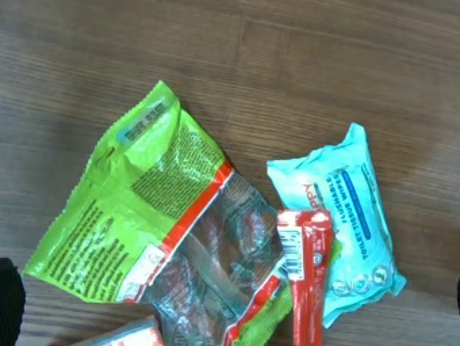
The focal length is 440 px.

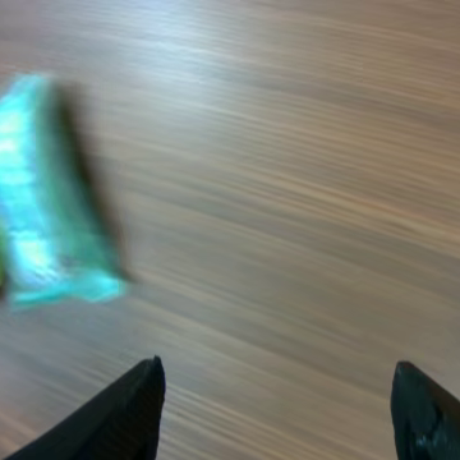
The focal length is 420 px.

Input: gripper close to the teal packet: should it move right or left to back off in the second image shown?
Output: right
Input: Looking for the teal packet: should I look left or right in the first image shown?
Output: right
